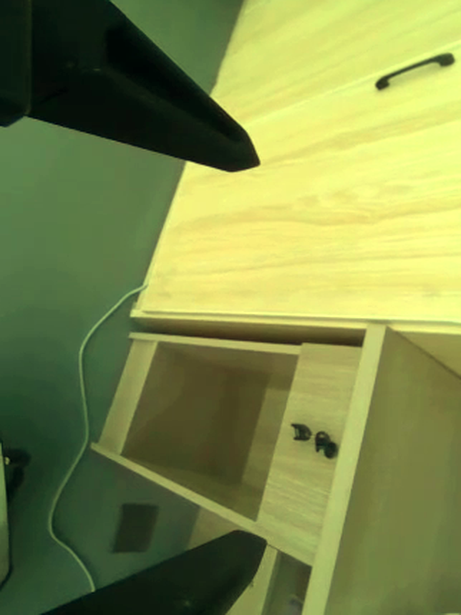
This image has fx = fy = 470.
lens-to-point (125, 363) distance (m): 1.043
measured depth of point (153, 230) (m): 1.086
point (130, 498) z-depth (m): 1.065
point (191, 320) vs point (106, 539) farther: point (106, 539)
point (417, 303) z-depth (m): 0.572
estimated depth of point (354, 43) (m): 0.807
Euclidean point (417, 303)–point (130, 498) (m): 0.794
